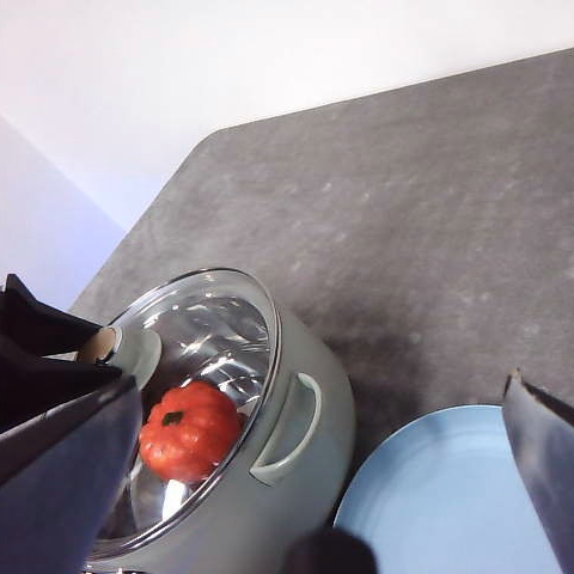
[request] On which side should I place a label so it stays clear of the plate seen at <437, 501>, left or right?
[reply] left
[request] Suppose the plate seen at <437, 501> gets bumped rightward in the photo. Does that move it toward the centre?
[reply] no
